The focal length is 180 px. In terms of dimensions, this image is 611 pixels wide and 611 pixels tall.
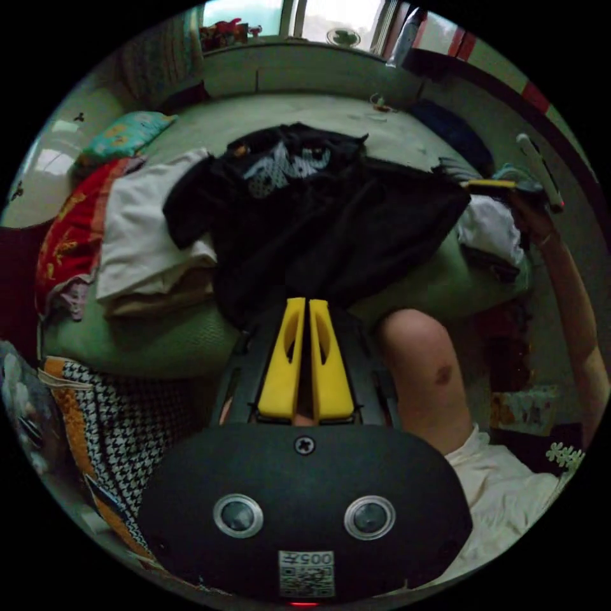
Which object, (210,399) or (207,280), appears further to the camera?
(210,399)

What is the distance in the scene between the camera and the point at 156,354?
0.28 meters

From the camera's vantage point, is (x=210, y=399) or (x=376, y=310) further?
(x=210, y=399)

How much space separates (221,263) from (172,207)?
13.8 centimetres

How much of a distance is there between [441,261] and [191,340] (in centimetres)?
58.3

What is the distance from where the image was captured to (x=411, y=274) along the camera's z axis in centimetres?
33.9

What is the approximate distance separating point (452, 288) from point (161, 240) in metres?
0.63

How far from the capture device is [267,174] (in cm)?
29.3

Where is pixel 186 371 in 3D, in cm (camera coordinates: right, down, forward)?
(-26.2, 13.5, 32.1)

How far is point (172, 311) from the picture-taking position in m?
0.28

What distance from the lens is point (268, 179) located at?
29.7cm

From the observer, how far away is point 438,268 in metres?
0.36

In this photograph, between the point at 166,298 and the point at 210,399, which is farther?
the point at 210,399

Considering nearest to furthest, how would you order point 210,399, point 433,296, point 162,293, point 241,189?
1. point 162,293
2. point 241,189
3. point 433,296
4. point 210,399

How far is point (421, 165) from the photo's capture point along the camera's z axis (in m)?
0.48

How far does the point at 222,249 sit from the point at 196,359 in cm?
21.9

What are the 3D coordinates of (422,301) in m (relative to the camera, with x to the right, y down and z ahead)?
(0.256, -0.017, 0.350)

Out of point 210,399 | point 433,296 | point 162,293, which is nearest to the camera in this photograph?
point 162,293

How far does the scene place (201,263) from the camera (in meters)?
0.28

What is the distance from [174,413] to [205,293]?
0.58 metres

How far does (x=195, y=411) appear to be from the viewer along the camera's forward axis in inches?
25.45

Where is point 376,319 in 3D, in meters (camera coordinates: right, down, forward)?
(0.134, 0.020, 0.330)
